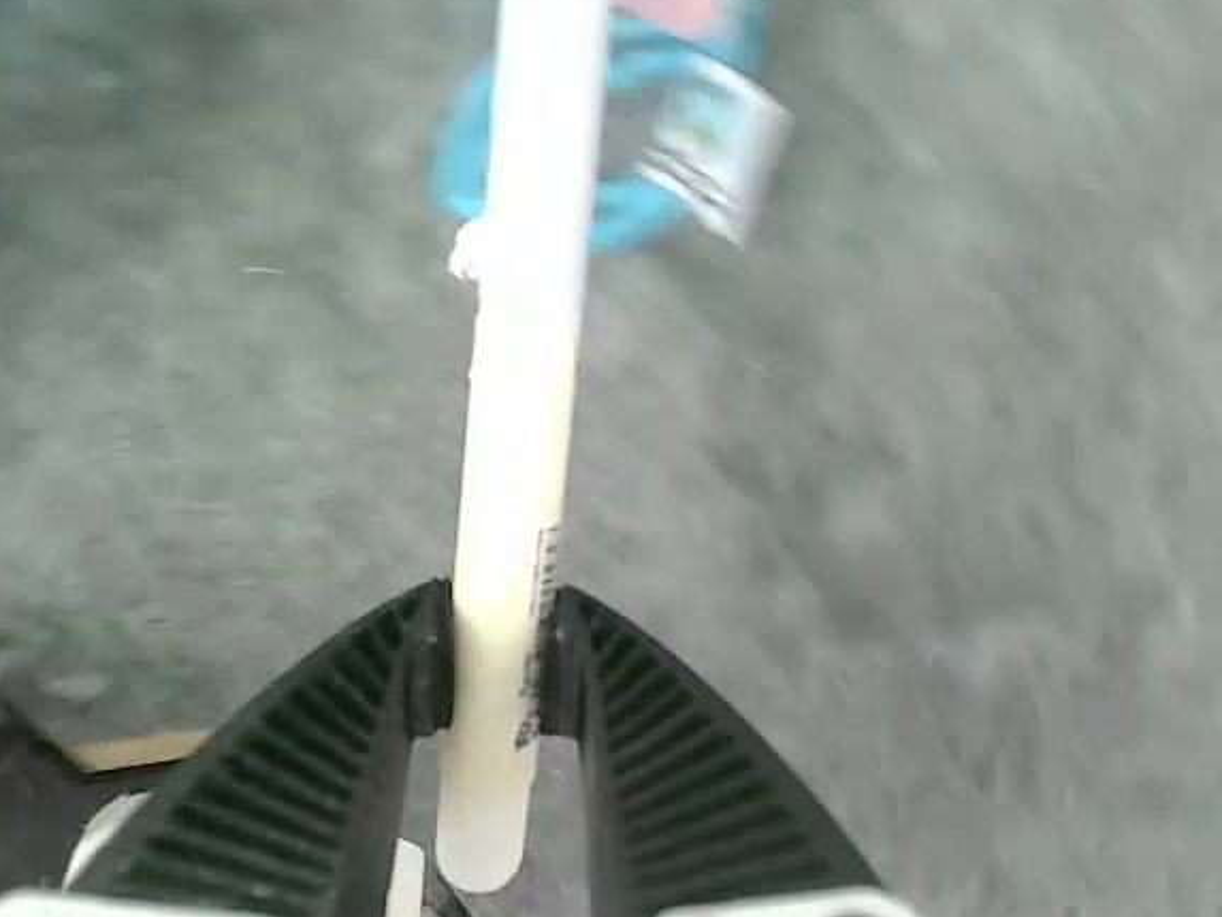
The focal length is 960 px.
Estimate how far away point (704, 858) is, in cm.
8.5
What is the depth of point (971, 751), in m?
0.274
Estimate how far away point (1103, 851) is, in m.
0.287
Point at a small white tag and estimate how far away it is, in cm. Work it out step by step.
Position in the image: (721, 131)
Edges: (689, 206), (746, 80)
Size in the image = sqrt((746 - 689)^2 + (206 - 80)^2) = 138 px
Actual size ≈ 3.1 cm
Distance from the camera = focal length * actual size / size in the image = 960 * 3.1 / 138 = 21.6 cm
